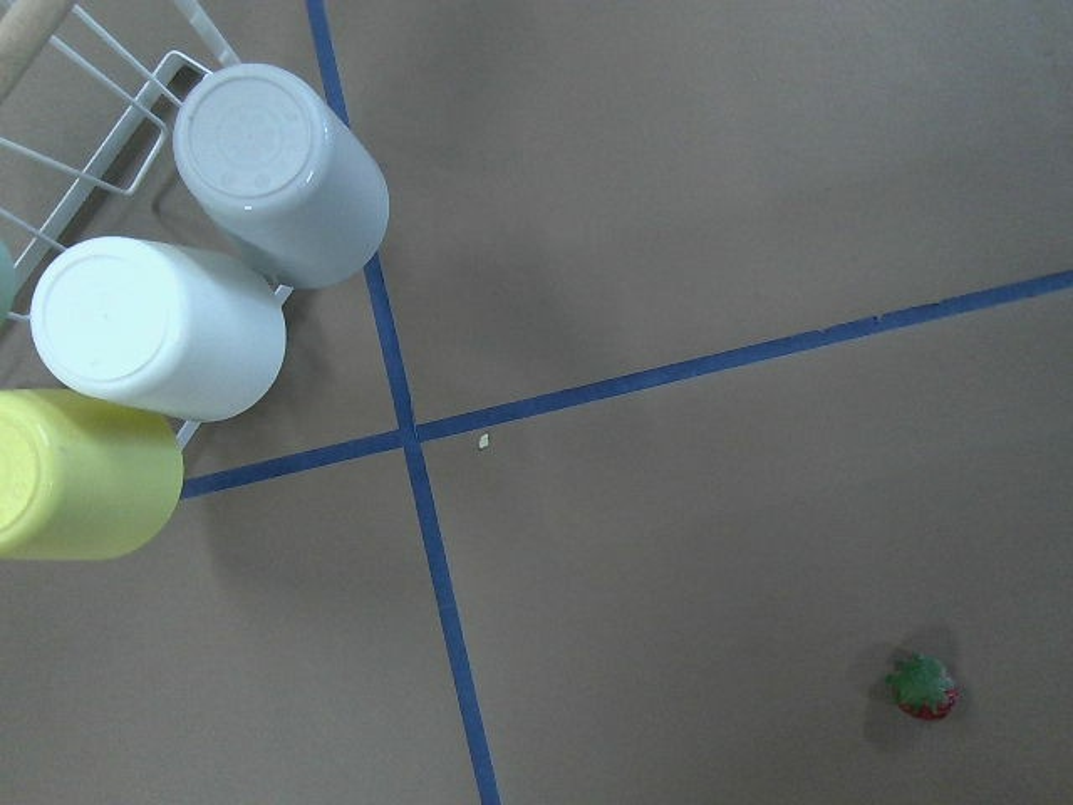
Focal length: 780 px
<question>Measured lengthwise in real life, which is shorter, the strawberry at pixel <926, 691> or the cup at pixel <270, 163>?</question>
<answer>The strawberry.</answer>
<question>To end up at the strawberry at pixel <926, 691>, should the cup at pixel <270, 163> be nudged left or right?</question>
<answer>Right.</answer>
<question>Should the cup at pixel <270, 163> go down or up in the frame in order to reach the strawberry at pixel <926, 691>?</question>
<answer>Down.</answer>
